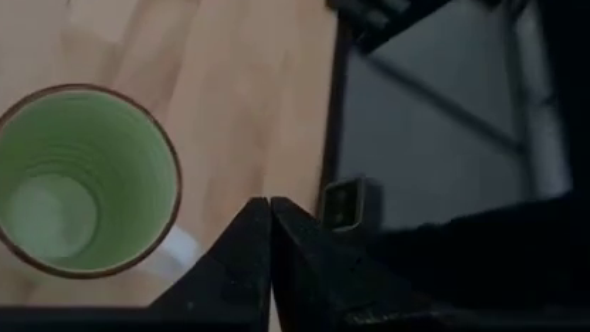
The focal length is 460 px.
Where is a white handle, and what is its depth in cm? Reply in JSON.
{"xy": [168, 263], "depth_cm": 32.1}
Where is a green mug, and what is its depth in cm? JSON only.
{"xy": [80, 179], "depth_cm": 28.9}
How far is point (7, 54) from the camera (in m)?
0.31
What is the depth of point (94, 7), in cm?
35.7
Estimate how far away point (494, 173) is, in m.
2.15
